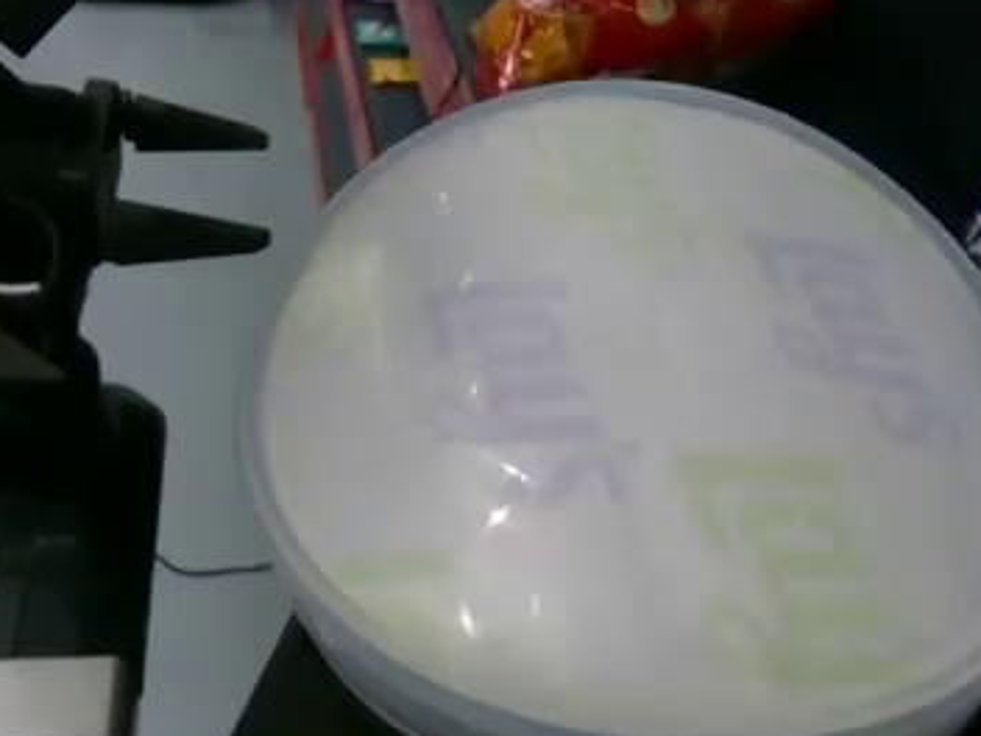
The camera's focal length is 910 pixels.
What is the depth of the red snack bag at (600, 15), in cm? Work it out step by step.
Real size ≈ 16.5 cm
Edge pixels: (476, 34), (683, 4)
Size in pixels = √((683 - 476)² + (34 - 4)²) = 209 px
Depth = focal length · real size / size in pixels = 910 · 16.5 / 209 = 71.8 cm
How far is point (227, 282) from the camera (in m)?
1.88
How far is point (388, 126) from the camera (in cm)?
141.0
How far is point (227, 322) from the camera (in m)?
1.80
